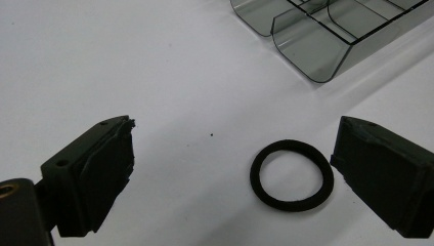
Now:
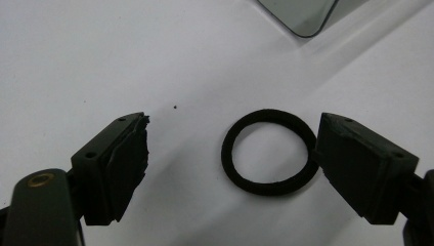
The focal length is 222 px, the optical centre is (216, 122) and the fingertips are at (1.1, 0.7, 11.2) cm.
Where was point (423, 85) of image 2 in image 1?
[422, 125]
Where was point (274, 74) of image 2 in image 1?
[294, 111]
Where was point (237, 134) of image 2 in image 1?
[264, 159]
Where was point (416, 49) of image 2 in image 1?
[414, 95]
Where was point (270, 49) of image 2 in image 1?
[289, 91]
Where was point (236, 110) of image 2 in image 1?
[263, 139]
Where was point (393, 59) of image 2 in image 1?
[395, 103]
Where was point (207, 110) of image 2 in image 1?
[238, 138]
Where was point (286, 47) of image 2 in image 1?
[303, 90]
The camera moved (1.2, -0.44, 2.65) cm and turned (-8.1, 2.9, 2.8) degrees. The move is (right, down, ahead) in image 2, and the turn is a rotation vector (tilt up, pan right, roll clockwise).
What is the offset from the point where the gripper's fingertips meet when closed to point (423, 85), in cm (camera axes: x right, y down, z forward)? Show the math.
Match in image 1: (422, 125)
Lens distortion: small
Corrected for the turn = (422, 125) rotated by (8.1, -2.9, -2.8) degrees = (403, 85)
Disparity in x = 403 − 423 = -20 px
Pixels from centre = 403 − 216 = 187 px
Depth = (focal length × move right − pixels from centre × move ahead) ÷ disparity = (222 × 1.2 − 187 × 2.65) ÷ (-20) = (266.4 − 495.55) ÷ (-20) = -229.15 ÷ (-20) = 11.5 cm
Right of the camera = (x − centre x) × depth ÷ focal length = (423 − 216) × 11.5 ÷ 222 = 10.7 cm
Down from the camera = (y − centre y) × depth ÷ focal length = (85 − 122) × 11.5 ÷ 222 = -1.9 cm
Offset = (right, down, depth) − fingertips = (10.7, -1.9, 11.5) − (1.1, 0.7, 11.2) = (9.6, -2.6, 0.3) cm
Between the fingers? no
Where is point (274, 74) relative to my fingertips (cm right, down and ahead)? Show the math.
Match in image 1: (294, 111)
Lens distortion: small
Corrected for the turn = (294, 111) rotated by (8.1, -2.9, -2.8) degrees = (281, 76)
Disparity in x = 281 − 274 = 7 px, too small to triangulate
Depth ≈ 12.8 cm
Right of the camera = (x − centre x) × depth ÷ focal length = (274 − 216) × 12.8 ÷ 222 = 3.3 cm
Down from the camera = (y − centre y) × depth ÷ focal length = (74 − 122) × 12.8 ÷ 222 = -2.8 cm
Offset = (right, down, depth) − fingertips = (3.3, -2.8, 12.8) − (1.1, 0.7, 11.2) = (2.2, -3.5, 1.6) cm
Between the fingers? no
